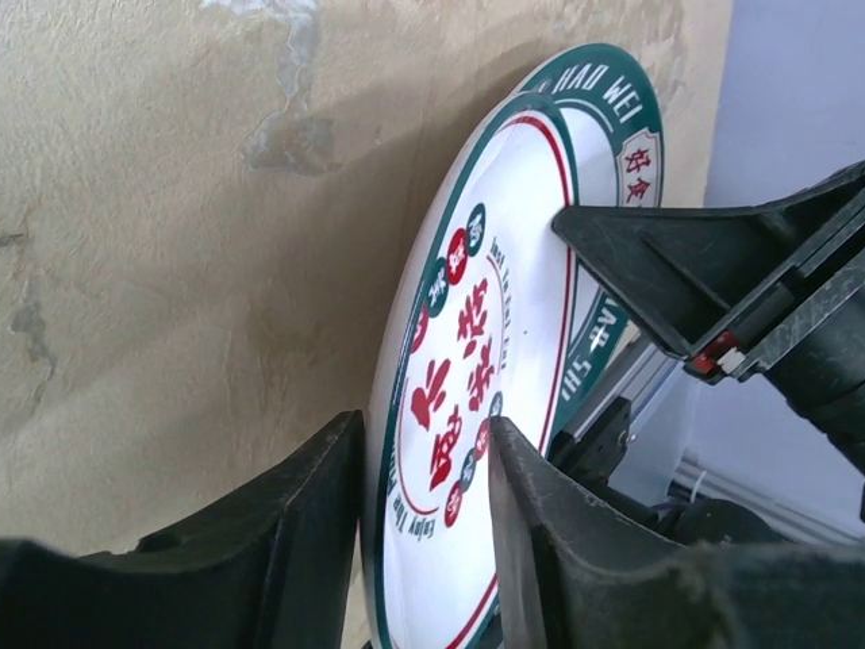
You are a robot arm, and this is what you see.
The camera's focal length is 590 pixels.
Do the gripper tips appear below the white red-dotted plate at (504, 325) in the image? Yes
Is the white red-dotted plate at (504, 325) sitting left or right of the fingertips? Right
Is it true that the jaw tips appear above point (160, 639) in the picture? Yes
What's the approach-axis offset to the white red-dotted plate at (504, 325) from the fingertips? About 8.7cm
